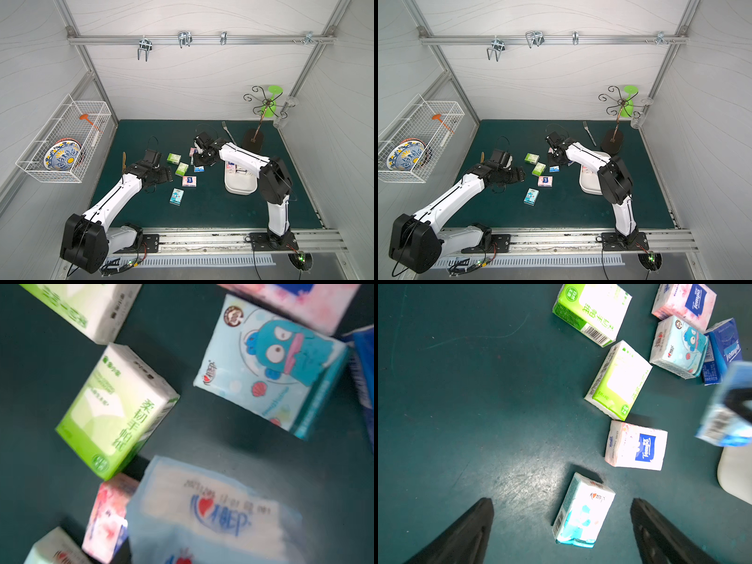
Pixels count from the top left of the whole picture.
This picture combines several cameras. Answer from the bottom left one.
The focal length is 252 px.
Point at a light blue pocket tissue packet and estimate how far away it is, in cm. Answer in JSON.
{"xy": [215, 546], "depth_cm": 6.3}
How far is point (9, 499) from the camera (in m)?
0.226
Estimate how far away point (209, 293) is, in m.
0.172
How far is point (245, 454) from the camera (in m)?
0.176
